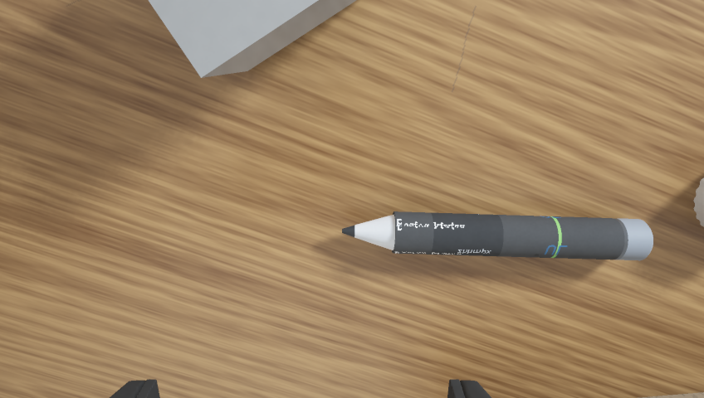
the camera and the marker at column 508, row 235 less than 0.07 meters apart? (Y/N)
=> N
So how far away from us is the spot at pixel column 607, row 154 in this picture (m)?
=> Somewhere near 0.128 meters.
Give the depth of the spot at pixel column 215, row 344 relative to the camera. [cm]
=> I'd estimate 14.9 centimeters.
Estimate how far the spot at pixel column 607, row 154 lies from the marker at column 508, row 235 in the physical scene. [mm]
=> I'd say 39 millimeters.
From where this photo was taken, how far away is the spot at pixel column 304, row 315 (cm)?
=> I'd say 14.5 centimeters.
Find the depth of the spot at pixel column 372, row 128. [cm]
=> Depth: 12.5 centimeters.
